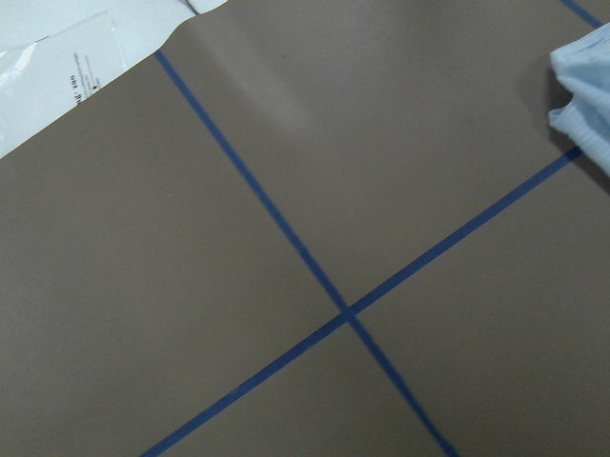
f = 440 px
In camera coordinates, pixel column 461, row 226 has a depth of 43 centimeters.
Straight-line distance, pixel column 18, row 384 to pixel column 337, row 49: 51 centimeters.
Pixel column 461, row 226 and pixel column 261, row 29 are 33 centimeters apart.
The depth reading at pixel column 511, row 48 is 47 centimeters.
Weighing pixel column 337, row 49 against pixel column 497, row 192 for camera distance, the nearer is pixel column 497, row 192.
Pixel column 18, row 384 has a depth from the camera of 47 centimeters.
